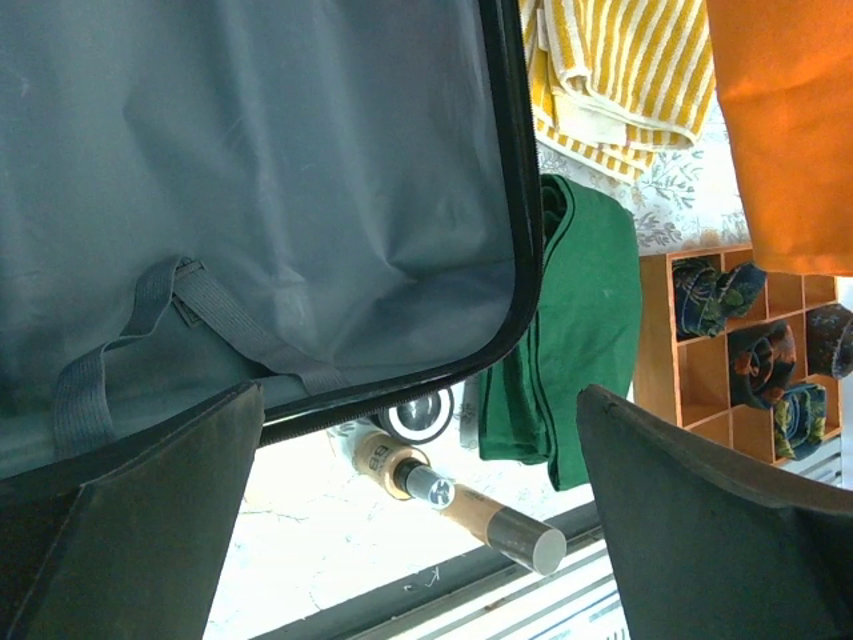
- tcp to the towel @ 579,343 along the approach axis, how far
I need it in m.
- 0.194 meters.
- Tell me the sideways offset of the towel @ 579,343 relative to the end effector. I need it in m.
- 0.132 meters right.
